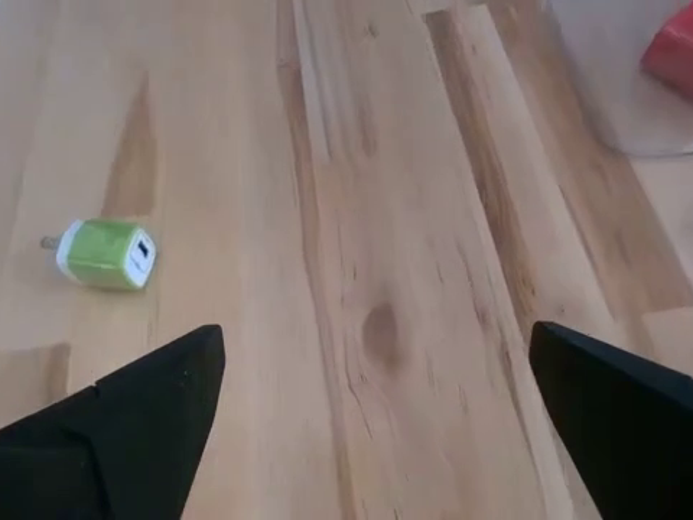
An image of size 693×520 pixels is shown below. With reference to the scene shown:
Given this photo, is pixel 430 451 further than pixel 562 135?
No

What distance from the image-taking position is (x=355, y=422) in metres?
0.209

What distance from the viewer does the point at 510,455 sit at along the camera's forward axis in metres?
0.200

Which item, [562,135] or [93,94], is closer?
[562,135]

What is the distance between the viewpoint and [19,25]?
342 millimetres

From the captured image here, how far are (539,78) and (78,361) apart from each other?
1.006 feet

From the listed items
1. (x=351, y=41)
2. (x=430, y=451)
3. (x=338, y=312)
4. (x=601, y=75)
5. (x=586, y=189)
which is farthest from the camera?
(x=351, y=41)

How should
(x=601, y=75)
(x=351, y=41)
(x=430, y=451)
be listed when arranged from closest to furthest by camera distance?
(x=430, y=451)
(x=601, y=75)
(x=351, y=41)

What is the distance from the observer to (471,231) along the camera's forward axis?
0.247m

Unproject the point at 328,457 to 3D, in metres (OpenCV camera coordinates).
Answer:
(-0.008, 0.086, 0.204)

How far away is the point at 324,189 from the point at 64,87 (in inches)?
7.88

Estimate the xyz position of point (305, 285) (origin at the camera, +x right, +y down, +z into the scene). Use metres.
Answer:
(-0.021, 0.013, 0.239)

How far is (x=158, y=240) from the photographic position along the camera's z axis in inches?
10.06

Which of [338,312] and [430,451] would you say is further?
[338,312]

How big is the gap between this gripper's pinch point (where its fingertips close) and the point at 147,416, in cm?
5.6

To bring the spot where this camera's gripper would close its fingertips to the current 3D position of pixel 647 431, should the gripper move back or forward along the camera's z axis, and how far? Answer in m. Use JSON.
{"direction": "back", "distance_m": 0.036}

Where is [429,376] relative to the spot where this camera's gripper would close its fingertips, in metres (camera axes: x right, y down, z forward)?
(0.029, 0.035, 0.107)

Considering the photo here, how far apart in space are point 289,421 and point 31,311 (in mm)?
150

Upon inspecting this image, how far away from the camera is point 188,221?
0.853 ft

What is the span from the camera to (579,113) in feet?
0.905

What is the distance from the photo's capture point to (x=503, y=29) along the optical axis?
310 mm

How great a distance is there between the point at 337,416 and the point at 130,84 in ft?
0.834

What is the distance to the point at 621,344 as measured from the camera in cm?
21.7

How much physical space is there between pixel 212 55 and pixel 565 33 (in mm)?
235

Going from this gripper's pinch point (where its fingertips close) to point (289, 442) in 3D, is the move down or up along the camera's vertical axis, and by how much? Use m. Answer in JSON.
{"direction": "down", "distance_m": 0.063}

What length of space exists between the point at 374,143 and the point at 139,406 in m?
0.231

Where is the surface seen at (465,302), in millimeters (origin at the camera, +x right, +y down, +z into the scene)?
(59, 21, 230)
